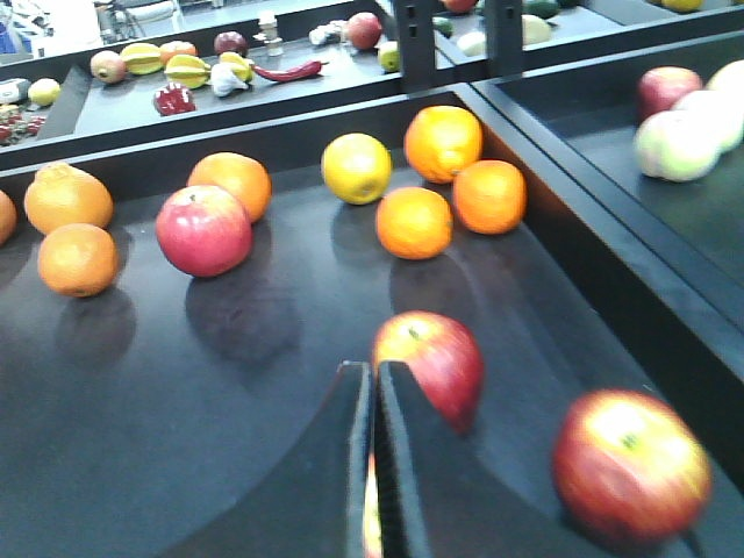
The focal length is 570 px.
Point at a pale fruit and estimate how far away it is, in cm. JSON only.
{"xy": [355, 162], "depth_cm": 66.6}
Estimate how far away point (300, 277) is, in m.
0.60
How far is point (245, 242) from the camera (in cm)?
61.8
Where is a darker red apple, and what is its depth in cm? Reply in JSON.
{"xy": [440, 351], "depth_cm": 36.4}
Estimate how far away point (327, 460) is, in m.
0.08
